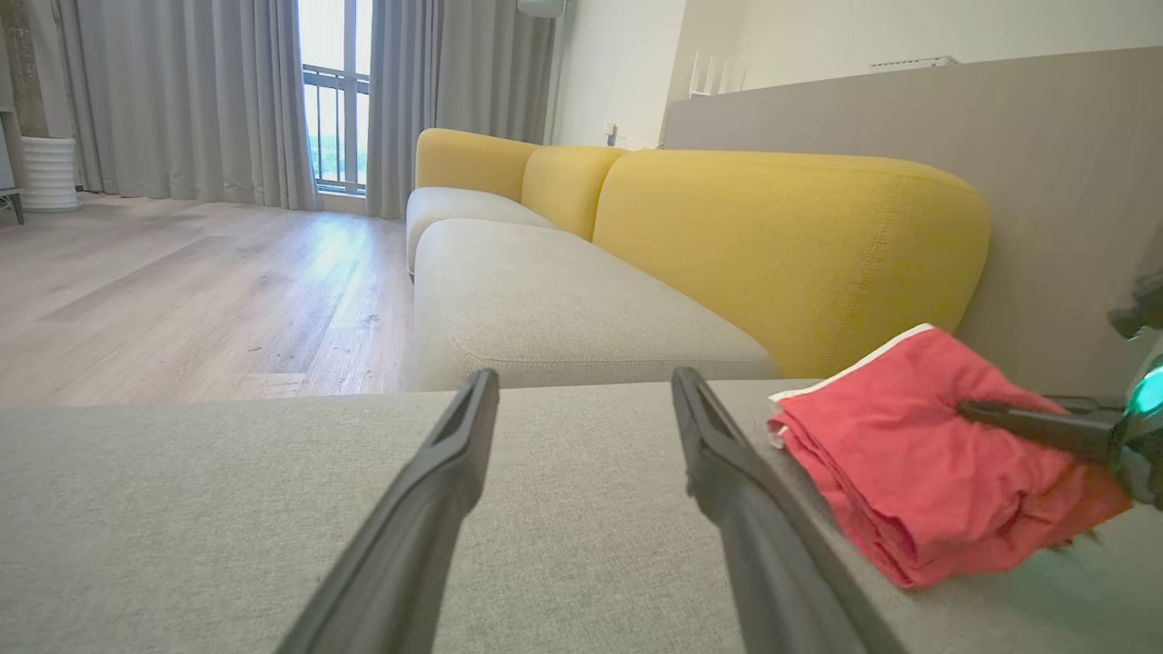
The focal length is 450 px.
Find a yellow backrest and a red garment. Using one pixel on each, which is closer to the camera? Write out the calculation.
Yellow backrest: pixel (825, 246), depth ≈ 72.6 cm
Red garment: pixel (950, 496), depth ≈ 25.4 cm
Compare the depths: 25.4 < 72.6
Answer: red garment
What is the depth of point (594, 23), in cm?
251.0
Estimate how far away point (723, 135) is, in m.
1.470
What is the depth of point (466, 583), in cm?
20.7
